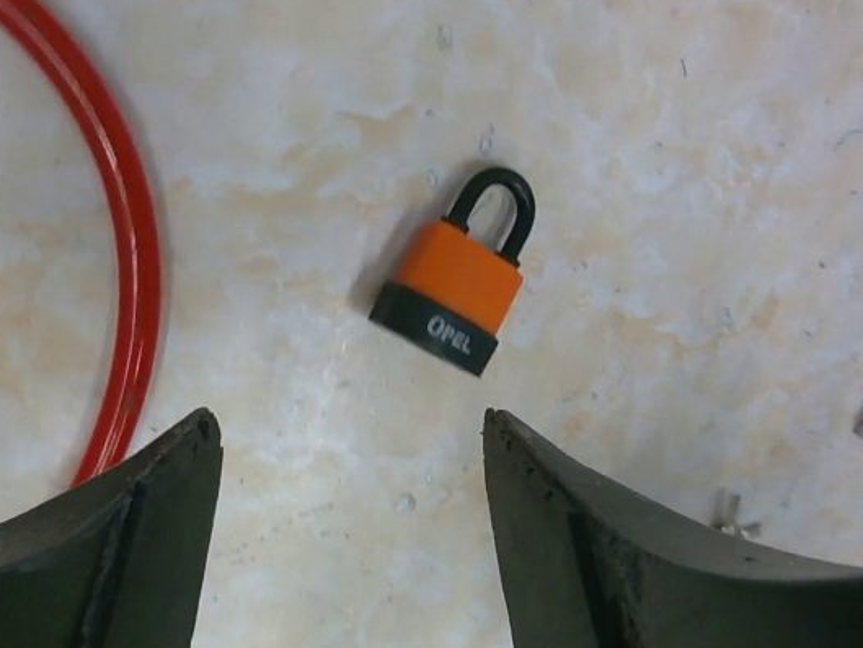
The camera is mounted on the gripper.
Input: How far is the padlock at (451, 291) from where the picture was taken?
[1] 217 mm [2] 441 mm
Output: [1] 217 mm
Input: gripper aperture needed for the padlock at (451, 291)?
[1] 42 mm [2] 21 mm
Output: [1] 42 mm
